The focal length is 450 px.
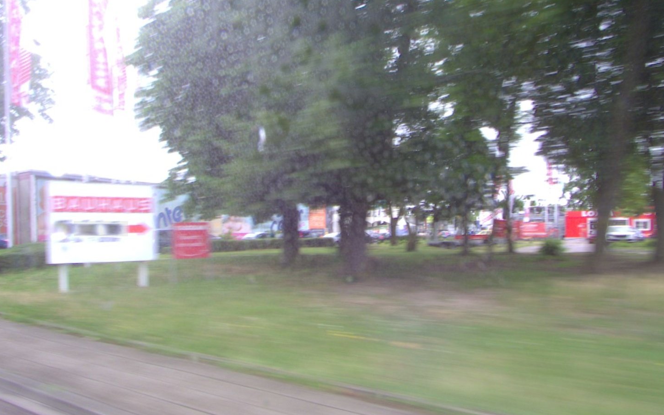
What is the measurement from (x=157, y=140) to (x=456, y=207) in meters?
14.2

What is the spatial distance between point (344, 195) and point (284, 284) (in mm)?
3225

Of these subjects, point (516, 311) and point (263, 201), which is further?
point (263, 201)

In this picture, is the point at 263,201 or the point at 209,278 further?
the point at 209,278

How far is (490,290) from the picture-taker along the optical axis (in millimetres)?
11149

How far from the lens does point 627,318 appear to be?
691 cm

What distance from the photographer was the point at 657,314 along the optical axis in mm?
7488

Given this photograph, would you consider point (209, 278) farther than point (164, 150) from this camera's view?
No

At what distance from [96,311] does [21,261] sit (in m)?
10.8

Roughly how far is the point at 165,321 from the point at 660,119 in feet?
56.2

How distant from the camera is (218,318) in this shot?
6.98 m

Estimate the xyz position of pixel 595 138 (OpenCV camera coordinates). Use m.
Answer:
(6.85, -1.70, 11.83)

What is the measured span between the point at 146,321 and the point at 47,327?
165 cm

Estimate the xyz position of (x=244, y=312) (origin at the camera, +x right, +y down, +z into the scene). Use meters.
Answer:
(-1.48, 1.73, 7.61)

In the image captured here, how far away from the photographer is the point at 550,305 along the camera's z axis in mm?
8422

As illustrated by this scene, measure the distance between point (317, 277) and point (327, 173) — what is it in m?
4.92

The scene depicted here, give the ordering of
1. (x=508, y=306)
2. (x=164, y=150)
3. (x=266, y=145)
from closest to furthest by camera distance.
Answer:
(x=508, y=306) < (x=266, y=145) < (x=164, y=150)

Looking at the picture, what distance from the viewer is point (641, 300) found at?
27.4 ft

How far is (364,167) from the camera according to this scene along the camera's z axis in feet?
34.4

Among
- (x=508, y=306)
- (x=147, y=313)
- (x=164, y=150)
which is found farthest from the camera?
(x=164, y=150)

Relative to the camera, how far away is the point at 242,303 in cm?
891

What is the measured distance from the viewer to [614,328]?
6.17 m

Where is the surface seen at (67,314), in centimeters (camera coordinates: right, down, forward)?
(-443, 173, 750)
